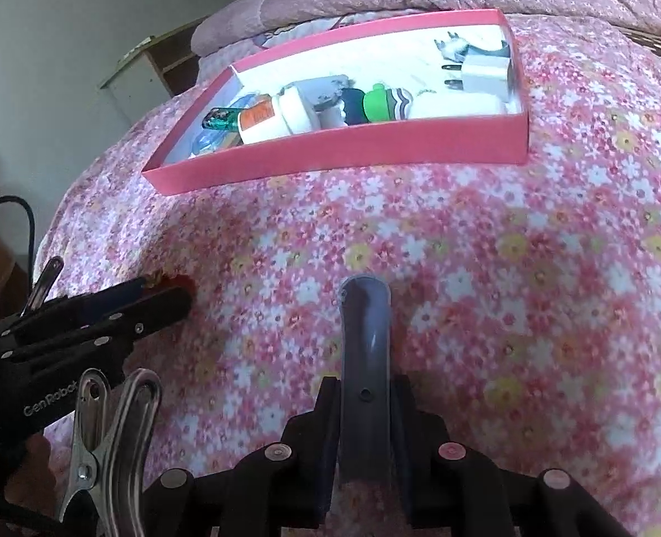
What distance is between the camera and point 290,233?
0.183 metres

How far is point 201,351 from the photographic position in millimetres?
168

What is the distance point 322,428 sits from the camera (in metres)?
0.086

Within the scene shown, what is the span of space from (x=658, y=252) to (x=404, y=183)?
0.421 feet

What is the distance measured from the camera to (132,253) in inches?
9.94

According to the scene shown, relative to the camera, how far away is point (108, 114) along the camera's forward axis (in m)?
1.315

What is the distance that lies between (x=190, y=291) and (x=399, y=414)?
0.495 ft

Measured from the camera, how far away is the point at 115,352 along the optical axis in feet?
0.386

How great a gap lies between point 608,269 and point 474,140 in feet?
0.282

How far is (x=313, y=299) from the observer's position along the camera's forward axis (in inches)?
6.16

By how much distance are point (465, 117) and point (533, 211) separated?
5.3 cm

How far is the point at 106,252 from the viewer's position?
27.6 cm

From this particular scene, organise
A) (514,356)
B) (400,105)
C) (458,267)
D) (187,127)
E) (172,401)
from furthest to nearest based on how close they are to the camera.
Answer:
1. (187,127)
2. (400,105)
3. (172,401)
4. (458,267)
5. (514,356)

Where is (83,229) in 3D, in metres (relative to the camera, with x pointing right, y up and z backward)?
(-0.276, 0.049, -0.310)

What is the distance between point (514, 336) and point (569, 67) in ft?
0.595

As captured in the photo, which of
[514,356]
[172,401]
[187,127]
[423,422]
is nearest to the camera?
[423,422]

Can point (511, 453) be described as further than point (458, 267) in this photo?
No

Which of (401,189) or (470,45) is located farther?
(470,45)

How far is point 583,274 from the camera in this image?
10.9cm

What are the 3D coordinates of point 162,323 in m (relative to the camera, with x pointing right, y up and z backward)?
(-0.088, -0.027, -0.162)

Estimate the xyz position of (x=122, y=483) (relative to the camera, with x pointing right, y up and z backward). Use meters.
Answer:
(-0.048, -0.045, -0.055)

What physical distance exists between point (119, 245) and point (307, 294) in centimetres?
21.6

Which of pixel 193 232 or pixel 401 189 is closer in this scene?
pixel 401 189
